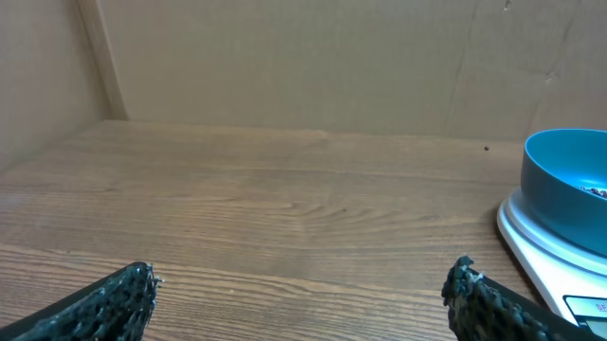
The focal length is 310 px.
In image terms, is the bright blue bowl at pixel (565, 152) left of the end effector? no
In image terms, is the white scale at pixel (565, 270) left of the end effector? no
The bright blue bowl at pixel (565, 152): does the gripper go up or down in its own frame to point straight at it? down
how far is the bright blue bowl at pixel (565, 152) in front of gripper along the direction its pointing 26.2 centimetres
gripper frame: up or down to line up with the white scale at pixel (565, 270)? down
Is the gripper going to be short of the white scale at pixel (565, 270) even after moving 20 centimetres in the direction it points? no
